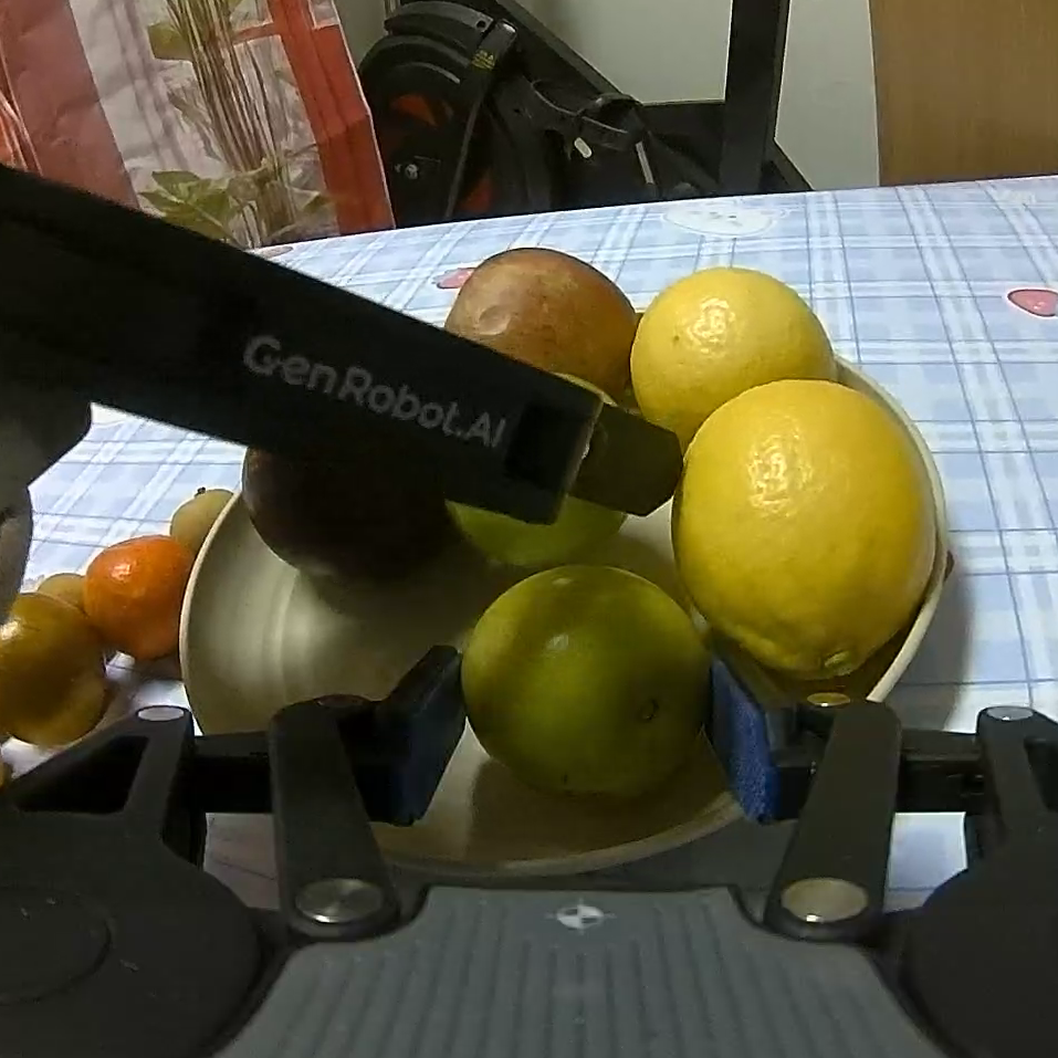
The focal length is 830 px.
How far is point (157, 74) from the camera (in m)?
0.892
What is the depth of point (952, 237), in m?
0.347
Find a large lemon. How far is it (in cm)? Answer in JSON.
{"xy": [808, 522], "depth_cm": 15.1}
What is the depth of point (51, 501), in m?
0.307
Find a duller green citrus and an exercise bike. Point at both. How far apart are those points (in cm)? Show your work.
Duller green citrus: at (587, 682), depth ~ 12.2 cm
Exercise bike: at (543, 96), depth ~ 84.0 cm
Offset in the image plane ~ 43.6 cm
Depth offset = 84.0 - 12.2 = 71.8 cm
Total distance = sqrt(offset in the image plane**2 + depth offset**2) = sqrt(43.6**2 + 71.8**2) = 84.0 cm
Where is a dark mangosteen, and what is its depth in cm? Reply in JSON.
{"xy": [344, 527], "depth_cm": 20.1}
